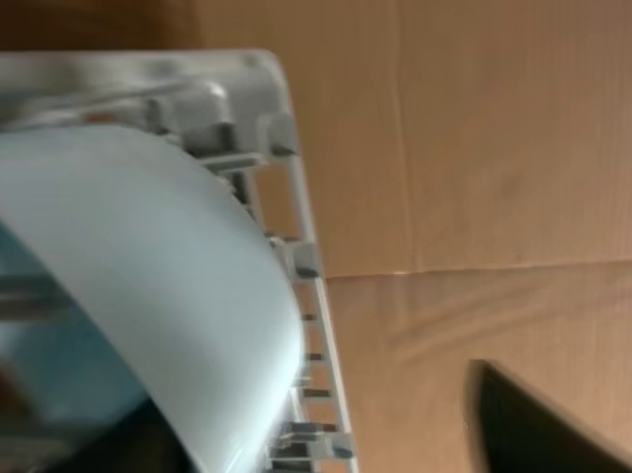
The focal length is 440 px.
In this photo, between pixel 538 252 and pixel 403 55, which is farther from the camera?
pixel 538 252

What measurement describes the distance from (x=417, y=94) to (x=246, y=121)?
172 mm

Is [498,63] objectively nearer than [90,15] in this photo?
No

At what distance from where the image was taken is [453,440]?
506mm

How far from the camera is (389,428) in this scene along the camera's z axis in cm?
51.6

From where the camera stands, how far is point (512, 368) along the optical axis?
1.497ft

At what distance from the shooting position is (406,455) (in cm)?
52.7

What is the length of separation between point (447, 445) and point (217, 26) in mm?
502

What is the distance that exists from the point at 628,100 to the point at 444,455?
41.9 cm

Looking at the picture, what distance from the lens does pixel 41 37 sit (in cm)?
23.5

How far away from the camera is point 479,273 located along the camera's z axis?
0.425 m

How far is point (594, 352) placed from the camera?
43.0 centimetres

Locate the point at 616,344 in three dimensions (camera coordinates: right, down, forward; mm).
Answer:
(294, 106, 422)

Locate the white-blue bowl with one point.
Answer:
(100,266)

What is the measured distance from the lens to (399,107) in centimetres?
38.3

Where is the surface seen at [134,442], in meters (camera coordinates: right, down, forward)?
(-0.033, 0.037, 0.081)

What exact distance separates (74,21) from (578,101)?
36.6 centimetres

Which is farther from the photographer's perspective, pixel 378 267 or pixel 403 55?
pixel 378 267
